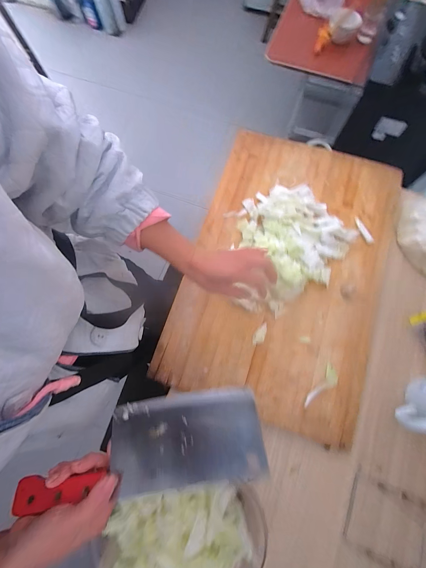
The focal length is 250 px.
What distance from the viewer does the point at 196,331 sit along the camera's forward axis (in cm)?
45.4

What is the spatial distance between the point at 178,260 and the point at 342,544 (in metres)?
0.51

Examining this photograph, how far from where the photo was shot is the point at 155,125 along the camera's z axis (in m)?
1.75

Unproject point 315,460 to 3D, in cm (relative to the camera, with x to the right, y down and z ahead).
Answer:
(17.9, 30.7, 42.7)

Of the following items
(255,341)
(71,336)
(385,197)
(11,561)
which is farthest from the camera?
(385,197)

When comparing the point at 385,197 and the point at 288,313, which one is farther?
the point at 385,197

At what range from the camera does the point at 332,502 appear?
40.0 cm

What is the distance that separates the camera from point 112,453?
27.2 centimetres

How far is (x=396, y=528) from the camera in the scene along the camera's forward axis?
363 mm

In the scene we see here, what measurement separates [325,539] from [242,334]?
339 mm

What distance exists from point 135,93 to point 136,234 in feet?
5.99

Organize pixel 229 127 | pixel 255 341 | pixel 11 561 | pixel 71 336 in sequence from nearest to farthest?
pixel 11 561 < pixel 71 336 < pixel 255 341 < pixel 229 127

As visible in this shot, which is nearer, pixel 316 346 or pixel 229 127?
pixel 316 346

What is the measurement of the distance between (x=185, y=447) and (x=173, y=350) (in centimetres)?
19.8

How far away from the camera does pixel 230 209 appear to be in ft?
1.68

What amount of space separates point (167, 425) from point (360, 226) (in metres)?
0.49

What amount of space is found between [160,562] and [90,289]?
1.155ft

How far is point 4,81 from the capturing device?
159mm

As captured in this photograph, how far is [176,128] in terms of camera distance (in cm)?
174.2

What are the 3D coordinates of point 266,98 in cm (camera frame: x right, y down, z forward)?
(36.5, -126.5, 167.2)

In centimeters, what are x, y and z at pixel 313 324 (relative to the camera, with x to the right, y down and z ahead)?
(18.4, 7.4, 45.0)

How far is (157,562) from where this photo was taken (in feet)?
0.99

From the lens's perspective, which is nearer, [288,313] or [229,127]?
[288,313]
